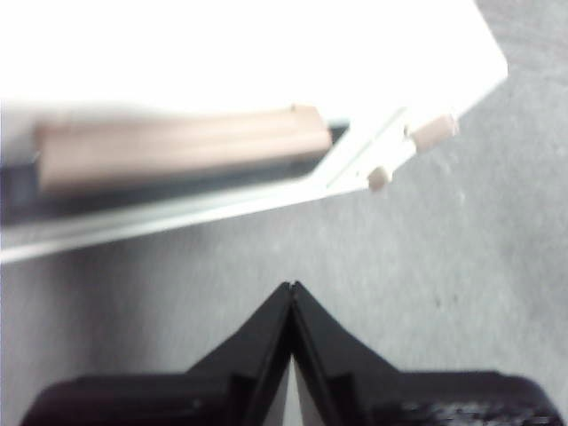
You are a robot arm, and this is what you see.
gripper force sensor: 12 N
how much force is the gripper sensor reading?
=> 12 N
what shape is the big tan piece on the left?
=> it's a long, straight bar, roughly rectangular.
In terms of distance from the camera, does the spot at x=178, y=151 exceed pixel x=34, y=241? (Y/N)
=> N
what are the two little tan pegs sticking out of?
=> the white piece
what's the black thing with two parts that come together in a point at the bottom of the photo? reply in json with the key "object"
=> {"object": "gripper"}
